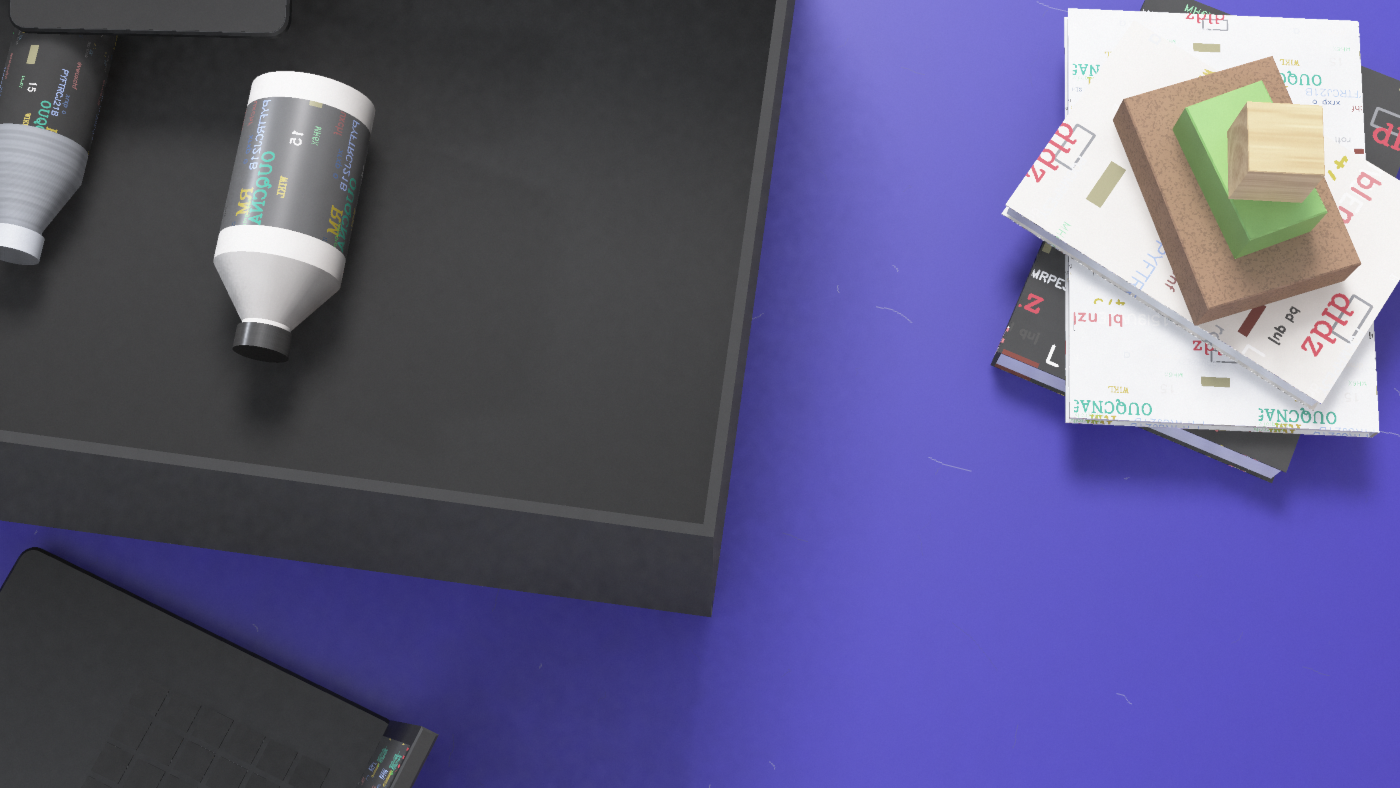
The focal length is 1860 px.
Query: How far away does the bottle at (291, 205) sit from the point where this was shot?
A. 98.0 cm
B. 151.5 cm
Result: A. 98.0 cm
Query: what is distance between the bottle at (291, 205) and the block at (1275, 152)
A. 50.2 cm
B. 24.3 cm
Result: A. 50.2 cm
Query: How much distance lies between the surface at (987, 385) and the surface at (184, 162), point to point?
A. 17.9 cm
B. 47.2 cm
C. 29.0 cm
D. 76.7 cm
Result: B. 47.2 cm
Query: Work out how far the surface at (1256, 430) is from the camera's viewpoint.
A. 179.8 cm
B. 99.1 cm
Result: B. 99.1 cm
Query: What's the distance from my viewpoint to the block at (1275, 152)?
A. 90.5 cm
B. 169.2 cm
Result: A. 90.5 cm
Query: What distance is the surface at (587, 116) from the camera at?
A. 224.3 cm
B. 106.7 cm
C. 73.6 cm
D. 154.7 cm
Result: B. 106.7 cm
Query: Would the surface at (236, 25) be more than 60 cm from the camera in this shot?
A. No
B. Yes
Result: B. Yes
Query: need distance the surface at (807, 490) to the surface at (109, 122)
A. 28.1 cm
B. 10.8 cm
C. 17.4 cm
D. 45.3 cm
Result: D. 45.3 cm
